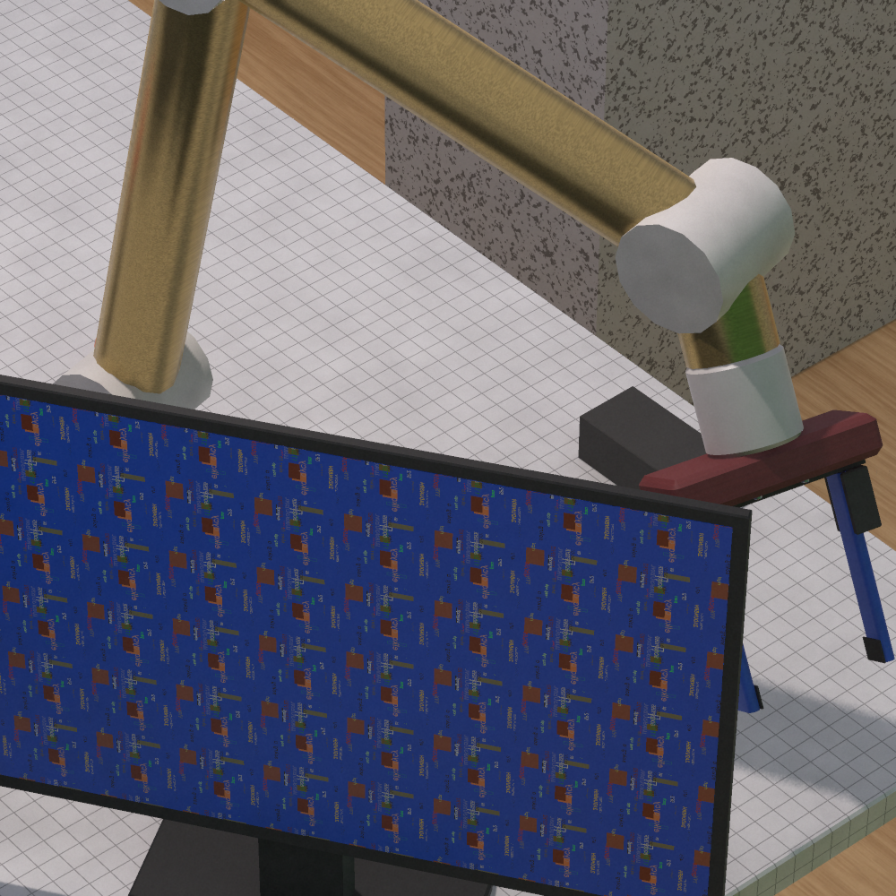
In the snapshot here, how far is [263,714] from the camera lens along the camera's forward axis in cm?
240.9

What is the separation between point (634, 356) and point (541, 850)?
1.672 m

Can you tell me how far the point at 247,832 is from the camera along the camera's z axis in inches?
97.61

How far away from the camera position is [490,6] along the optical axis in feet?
12.761

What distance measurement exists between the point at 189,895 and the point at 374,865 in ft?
0.392

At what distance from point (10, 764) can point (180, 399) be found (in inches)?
13.37

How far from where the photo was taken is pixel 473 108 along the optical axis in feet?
7.928

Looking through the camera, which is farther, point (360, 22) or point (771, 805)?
point (771, 805)

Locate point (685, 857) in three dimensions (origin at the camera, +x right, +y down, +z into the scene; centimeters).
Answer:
(14.2, 24.4, 238.9)

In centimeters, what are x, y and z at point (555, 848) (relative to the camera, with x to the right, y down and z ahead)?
(6.5, 24.2, 241.4)

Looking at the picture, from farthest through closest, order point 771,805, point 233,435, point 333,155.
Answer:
point 333,155, point 771,805, point 233,435

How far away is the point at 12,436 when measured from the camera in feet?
7.608

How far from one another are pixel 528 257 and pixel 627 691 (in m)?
1.743

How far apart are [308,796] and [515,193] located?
1.627 meters

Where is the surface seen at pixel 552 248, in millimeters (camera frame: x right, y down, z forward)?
(104, -199, 3984)

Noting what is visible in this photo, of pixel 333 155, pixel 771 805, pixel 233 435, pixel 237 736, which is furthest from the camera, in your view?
pixel 333 155

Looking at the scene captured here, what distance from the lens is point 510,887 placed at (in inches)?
96.34

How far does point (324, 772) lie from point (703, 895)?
0.790ft

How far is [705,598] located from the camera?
2.254 metres

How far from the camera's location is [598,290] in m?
3.953

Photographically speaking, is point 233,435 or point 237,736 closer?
point 233,435

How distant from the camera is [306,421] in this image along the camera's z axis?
9.541 ft
